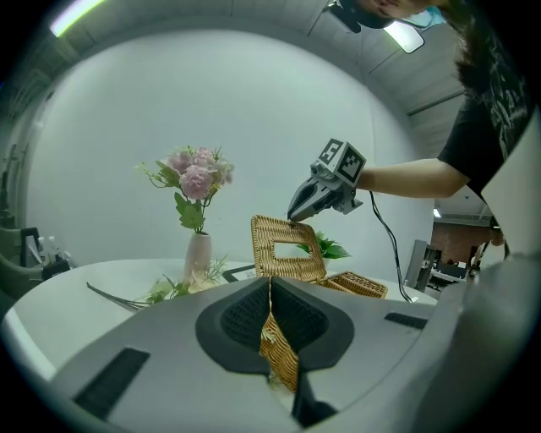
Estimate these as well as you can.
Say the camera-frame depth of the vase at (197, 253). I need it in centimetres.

24.2 centimetres

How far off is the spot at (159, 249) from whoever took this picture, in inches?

15.9 inches

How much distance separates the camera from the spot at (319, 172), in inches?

10.1 inches

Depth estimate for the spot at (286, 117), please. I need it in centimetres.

50.5 centimetres

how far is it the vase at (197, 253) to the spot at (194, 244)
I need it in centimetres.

1.9 centimetres

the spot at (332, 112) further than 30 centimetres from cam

yes

